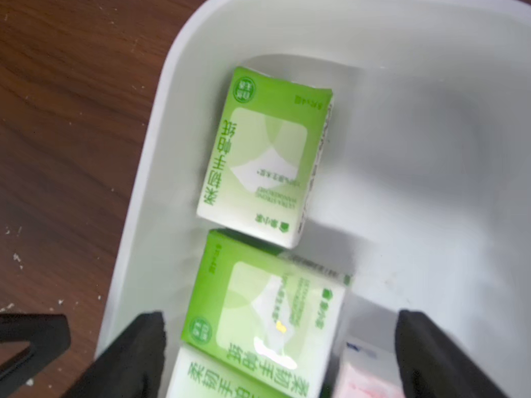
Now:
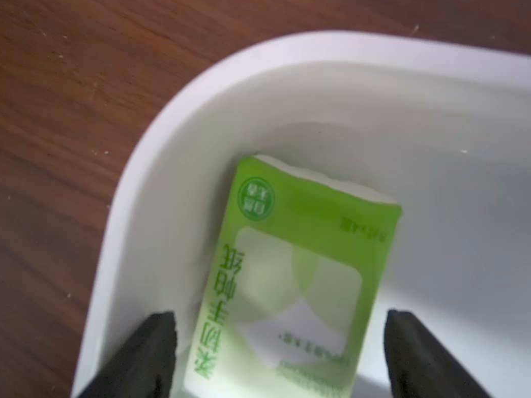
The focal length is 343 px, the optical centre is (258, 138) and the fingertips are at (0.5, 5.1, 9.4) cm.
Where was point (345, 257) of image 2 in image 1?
[297, 119]
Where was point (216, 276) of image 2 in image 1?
[218, 140]
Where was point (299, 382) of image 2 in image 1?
[269, 199]
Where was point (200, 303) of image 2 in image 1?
[208, 162]
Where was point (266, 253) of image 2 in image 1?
[249, 122]
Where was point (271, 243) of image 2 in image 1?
[253, 115]
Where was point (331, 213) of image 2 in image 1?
[289, 93]
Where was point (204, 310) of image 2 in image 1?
[210, 163]
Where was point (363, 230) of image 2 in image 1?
[308, 102]
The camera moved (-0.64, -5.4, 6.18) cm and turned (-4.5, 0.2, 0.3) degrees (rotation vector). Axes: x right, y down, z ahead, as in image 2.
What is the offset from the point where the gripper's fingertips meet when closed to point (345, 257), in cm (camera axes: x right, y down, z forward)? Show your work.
In image 1: (297, 119)
Lens distortion: small
With the camera's turn undone = (297, 119) rotated by (4.5, -0.2, -0.3) degrees = (296, 92)
Shift in y = 92 - 257 = -165 px
Pixels from centre = 92 - 138 = -46 px
Depth = (focal length * move down - pixels from centre * move ahead) / shift = (343 * (-5.4) - (-46) * 6.18) / (-165) = (-1852.2 - (-284.28)) / (-165) = -1567.92 / (-165) = 9.5 cm
Right of the camera ~ 2.4 cm
Down from the camera ~ 3.1 cm
Offset = (right, down, depth) - fingertips = (2.4, 3.1, 9.5) - (0.5, 5.1, 9.4) = (1.9, -2.0, 0.1) cm
Between the fingers? maybe
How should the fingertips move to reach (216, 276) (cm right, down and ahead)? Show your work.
In image 1: (218, 140)
Lens distortion: small
With the camera's turn undone = (218, 140) rotated by (4.5, -0.2, -0.3) degrees = (217, 113)
Shift in y = 113 - 276 = -163 px
Pixels from centre = 113 - 138 = -25 px
Depth = (focal length * move down - pixels from centre * move ahead) / shift = (343 * (-5.4) - (-25) * 6.18) / (-163) = (-1852.2 - (-154.5)) / (-163) = -1697.7 / (-163) = 10.4 cm
Right of the camera ~ -1.3 cm
Down from the camera ~ 3.9 cm
Offset = (right, down, depth) - fingertips = (-1.3, 3.9, 10.4) - (0.5, 5.1, 9.4) = (-1.8, -1.2, 1.0) cm
Between the fingers? maybe
